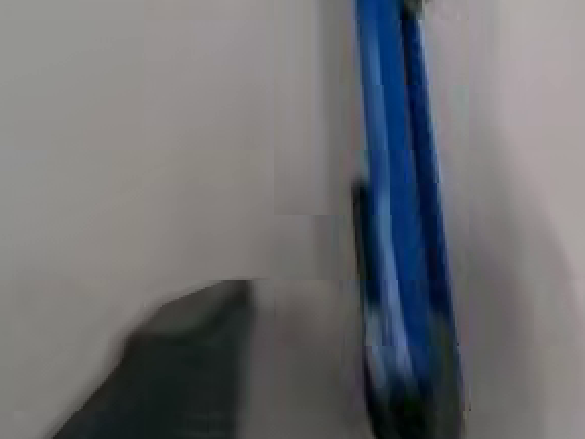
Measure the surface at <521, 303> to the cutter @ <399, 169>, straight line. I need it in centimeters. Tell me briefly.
roughly 2.9 centimetres

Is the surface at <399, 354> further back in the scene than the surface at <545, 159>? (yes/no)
No.

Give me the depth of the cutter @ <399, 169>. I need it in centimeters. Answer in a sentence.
It's roughly 9.6 centimetres from the lens.

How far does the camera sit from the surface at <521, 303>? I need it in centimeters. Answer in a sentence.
Its depth is about 11.0 centimetres.

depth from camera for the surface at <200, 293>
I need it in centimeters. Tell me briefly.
Around 9.2 centimetres.

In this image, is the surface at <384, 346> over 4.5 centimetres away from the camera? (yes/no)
Yes.

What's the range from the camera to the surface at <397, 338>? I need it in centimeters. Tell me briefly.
9.1 centimetres, roughly.

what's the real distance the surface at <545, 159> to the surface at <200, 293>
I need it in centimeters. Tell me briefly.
~6.1 centimetres

